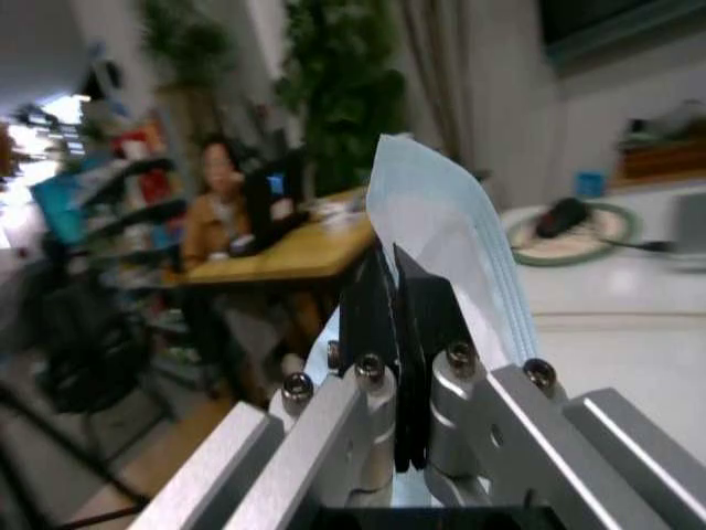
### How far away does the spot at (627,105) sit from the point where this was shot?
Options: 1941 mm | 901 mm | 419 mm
1941 mm

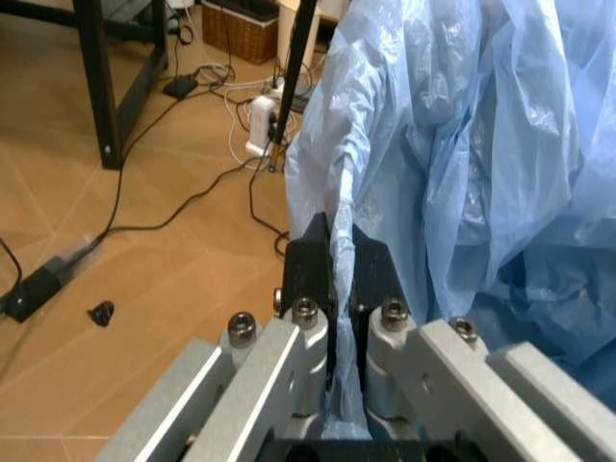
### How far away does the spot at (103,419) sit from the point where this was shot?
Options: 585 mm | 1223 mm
585 mm

